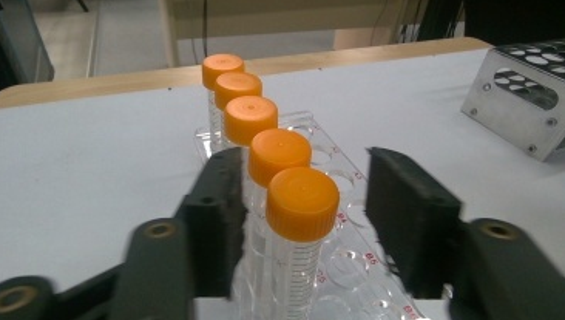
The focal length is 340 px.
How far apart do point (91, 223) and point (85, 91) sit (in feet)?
0.819

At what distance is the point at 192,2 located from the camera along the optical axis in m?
1.386

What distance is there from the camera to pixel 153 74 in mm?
461

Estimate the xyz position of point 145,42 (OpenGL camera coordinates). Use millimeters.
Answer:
(-955, 819, -2323)

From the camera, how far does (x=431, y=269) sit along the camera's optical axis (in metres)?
0.080

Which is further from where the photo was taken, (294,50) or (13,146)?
(294,50)

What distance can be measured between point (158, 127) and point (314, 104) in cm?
17.1

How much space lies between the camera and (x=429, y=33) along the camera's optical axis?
57.43 inches

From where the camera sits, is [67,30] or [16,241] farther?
[67,30]

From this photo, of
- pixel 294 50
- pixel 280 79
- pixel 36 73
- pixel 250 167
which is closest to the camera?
pixel 250 167

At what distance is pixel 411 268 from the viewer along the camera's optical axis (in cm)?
8.2

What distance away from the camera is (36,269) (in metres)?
0.198

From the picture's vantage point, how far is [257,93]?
144 mm

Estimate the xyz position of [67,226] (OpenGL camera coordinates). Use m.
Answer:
(-0.149, -0.046, -0.225)

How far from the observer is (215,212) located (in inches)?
2.89

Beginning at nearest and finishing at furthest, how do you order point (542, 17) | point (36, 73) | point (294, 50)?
1. point (542, 17)
2. point (36, 73)
3. point (294, 50)

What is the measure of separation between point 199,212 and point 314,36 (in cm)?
266.6

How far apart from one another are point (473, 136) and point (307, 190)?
0.322 metres

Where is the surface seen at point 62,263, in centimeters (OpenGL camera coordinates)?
(-13.8, -6.5, -20.2)

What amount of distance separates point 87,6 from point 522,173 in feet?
11.430

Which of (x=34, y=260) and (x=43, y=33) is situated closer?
(x=34, y=260)

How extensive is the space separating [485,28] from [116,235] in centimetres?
154.3

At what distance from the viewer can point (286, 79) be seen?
0.428 m
